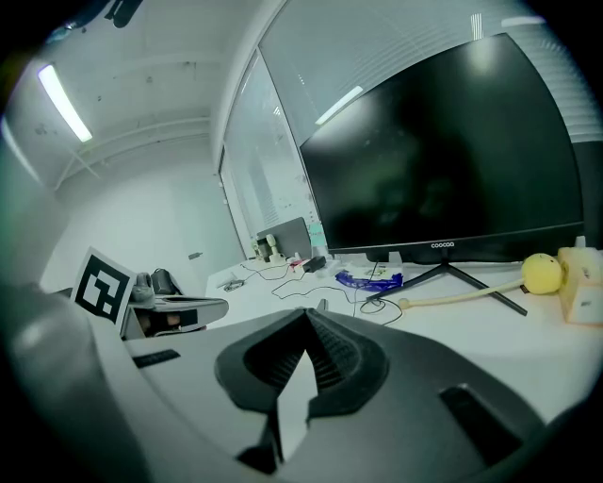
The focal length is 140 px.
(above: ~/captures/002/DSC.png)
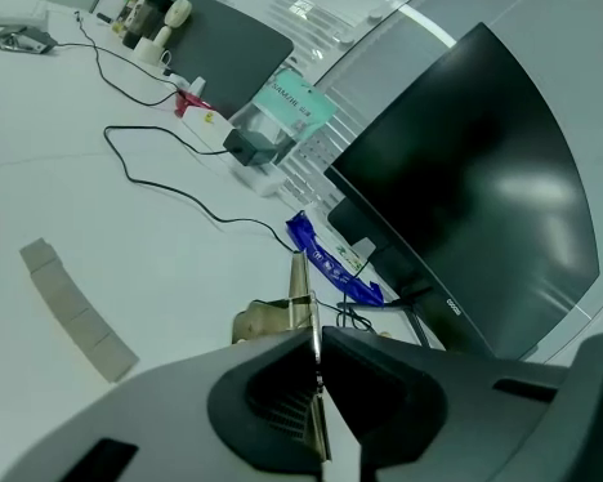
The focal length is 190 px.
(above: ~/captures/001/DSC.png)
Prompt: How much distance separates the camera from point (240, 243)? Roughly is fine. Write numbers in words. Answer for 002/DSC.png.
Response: two hundred forty-five centimetres

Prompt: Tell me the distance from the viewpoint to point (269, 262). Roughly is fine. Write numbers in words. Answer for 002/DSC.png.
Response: one hundred eight centimetres

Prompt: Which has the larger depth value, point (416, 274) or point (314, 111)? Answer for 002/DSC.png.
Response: point (314, 111)

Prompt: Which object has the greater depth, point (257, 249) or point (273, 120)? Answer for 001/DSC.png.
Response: point (273, 120)

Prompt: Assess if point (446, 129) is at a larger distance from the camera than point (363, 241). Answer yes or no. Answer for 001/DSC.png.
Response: no

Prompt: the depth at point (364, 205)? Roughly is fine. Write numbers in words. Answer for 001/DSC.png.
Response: twenty-five centimetres

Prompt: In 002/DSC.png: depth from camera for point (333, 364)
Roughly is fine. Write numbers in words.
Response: seven centimetres

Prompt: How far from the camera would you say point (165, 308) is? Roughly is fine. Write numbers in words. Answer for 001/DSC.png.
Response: eleven centimetres

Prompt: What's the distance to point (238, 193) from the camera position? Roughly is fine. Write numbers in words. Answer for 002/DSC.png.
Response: one hundred sixty-one centimetres

